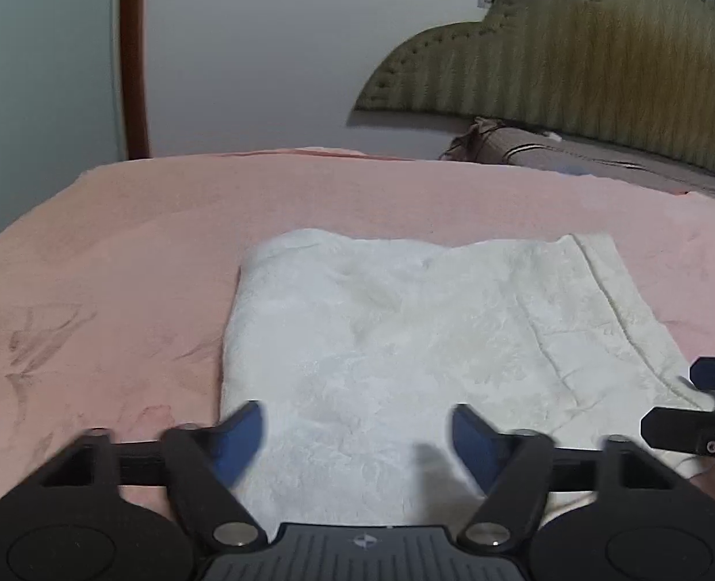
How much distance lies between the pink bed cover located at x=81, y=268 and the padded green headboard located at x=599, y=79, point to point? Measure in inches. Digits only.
61.1
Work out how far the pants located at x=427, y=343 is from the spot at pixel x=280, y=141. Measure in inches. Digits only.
50.1
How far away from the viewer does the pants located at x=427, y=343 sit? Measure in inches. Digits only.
9.1
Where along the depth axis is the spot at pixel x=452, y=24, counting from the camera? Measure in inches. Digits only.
44.6
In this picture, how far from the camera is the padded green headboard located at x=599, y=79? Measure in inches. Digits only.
46.6
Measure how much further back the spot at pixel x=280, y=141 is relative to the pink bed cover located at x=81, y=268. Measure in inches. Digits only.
41.3
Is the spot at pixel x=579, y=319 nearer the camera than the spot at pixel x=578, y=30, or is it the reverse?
spot at pixel x=579, y=319
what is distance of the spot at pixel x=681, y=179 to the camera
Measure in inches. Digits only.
44.4
